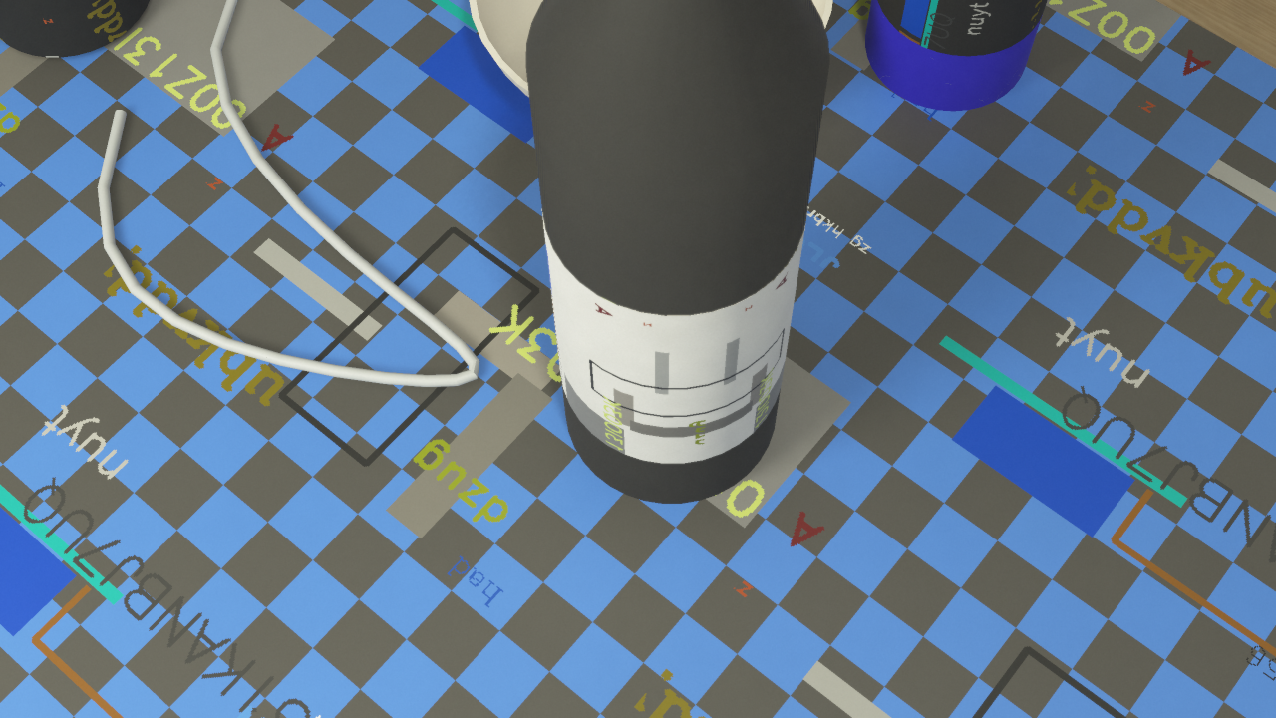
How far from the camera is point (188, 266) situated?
27.85 inches

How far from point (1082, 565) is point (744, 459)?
0.14 meters

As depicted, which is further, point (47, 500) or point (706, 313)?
point (47, 500)

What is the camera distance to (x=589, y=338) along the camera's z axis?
0.55 m

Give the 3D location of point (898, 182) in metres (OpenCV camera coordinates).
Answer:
(0.117, -0.079, 0.724)

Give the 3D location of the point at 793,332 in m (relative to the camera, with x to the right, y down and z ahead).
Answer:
(0.066, -0.011, 0.689)

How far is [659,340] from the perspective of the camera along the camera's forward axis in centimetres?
53.1

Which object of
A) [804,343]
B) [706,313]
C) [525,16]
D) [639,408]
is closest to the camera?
[706,313]

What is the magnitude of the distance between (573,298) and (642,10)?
13.8cm

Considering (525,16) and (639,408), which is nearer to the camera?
(639,408)

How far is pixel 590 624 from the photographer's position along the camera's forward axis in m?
0.63

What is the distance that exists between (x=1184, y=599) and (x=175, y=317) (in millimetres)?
429

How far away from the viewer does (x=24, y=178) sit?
28.74 inches

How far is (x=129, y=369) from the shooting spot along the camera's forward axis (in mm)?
684

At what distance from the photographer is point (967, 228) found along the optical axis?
0.71 metres

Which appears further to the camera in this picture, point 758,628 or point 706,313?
point 758,628

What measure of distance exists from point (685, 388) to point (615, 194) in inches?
4.63

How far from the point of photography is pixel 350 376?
0.68 meters

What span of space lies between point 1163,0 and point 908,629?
4.761ft

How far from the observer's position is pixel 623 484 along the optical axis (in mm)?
647

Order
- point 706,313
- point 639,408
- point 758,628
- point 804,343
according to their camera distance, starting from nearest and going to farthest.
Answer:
point 706,313
point 639,408
point 758,628
point 804,343

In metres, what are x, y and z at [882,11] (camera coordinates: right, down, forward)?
(0.109, -0.154, 0.718)

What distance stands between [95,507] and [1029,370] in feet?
1.27
